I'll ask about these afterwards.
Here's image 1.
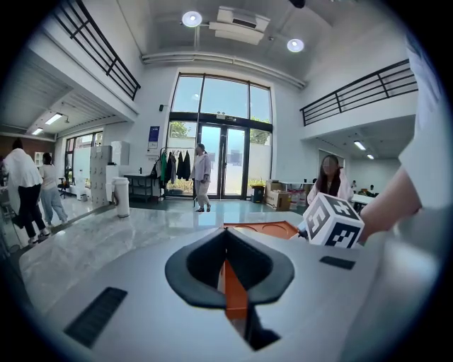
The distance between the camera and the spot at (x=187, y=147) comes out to 288 cm.
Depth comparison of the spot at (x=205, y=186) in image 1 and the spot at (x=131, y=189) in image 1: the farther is the spot at (x=131, y=189) in image 1.
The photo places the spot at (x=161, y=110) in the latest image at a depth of 251 cm.
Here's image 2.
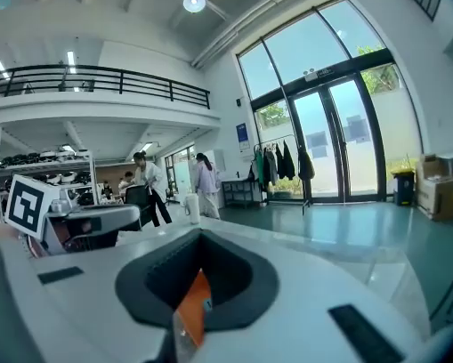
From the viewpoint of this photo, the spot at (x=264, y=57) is 263 cm away.
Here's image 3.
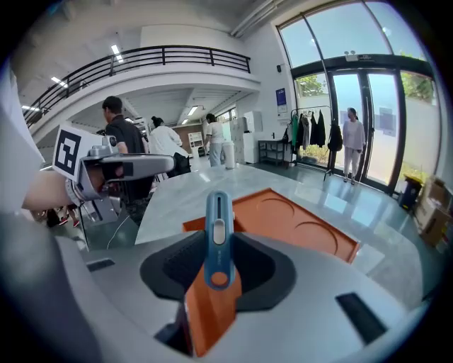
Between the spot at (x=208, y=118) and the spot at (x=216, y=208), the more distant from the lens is the spot at (x=208, y=118).
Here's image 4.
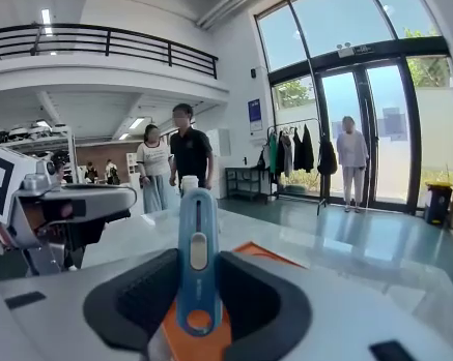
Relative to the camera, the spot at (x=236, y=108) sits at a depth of 342 cm.
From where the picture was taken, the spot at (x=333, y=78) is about 220 cm away.
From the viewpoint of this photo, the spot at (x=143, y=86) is 208 cm away.
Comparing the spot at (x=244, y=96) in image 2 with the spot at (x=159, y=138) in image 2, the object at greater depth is the spot at (x=159, y=138) in image 2.
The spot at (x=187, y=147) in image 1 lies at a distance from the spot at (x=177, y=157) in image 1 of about 39 cm.
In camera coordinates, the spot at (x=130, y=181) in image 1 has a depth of 240 cm.
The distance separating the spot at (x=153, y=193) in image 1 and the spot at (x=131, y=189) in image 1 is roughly 69 cm.
